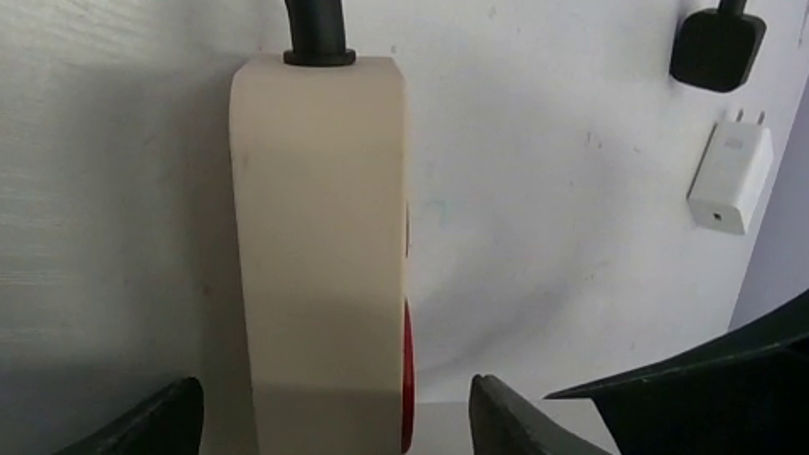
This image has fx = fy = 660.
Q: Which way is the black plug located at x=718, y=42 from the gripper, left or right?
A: From what I can see, right.
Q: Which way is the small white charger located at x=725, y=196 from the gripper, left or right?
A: From what I can see, right.
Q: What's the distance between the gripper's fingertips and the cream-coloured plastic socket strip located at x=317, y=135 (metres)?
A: Looks like 0.064 m.
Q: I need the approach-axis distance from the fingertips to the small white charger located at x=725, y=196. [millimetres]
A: Looks like 219 mm.
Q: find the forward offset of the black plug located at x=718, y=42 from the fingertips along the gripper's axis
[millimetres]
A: 199 mm in the pointing direction.
